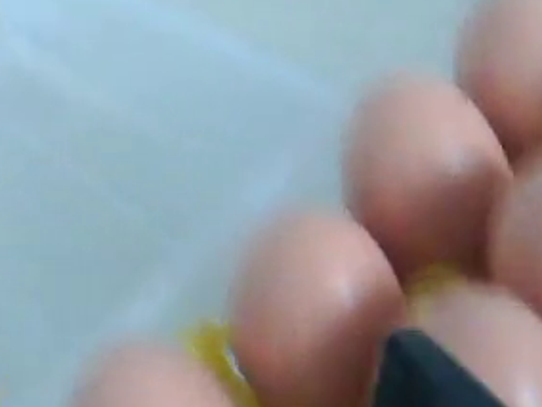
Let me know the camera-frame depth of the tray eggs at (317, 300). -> 22 centimetres
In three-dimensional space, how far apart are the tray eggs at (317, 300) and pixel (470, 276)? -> 5 centimetres
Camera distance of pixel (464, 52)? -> 28 centimetres
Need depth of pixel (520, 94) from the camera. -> 26 centimetres
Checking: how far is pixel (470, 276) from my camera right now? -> 25 centimetres
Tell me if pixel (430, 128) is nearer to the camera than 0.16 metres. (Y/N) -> N
